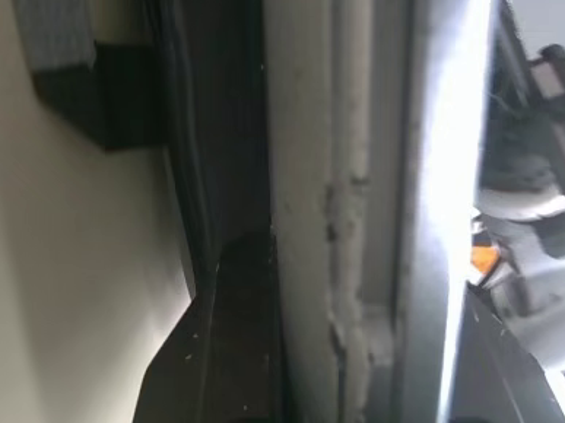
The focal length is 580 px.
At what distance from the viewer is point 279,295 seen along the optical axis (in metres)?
0.07

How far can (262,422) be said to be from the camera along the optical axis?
0.192 feet

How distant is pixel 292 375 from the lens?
6.2 centimetres

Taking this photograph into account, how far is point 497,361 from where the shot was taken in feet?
0.22

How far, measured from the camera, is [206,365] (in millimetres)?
63

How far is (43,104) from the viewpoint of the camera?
9.1 centimetres

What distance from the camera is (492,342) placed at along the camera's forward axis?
0.07m

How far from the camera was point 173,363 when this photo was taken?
2.55 inches

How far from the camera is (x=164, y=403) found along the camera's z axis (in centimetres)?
6.1
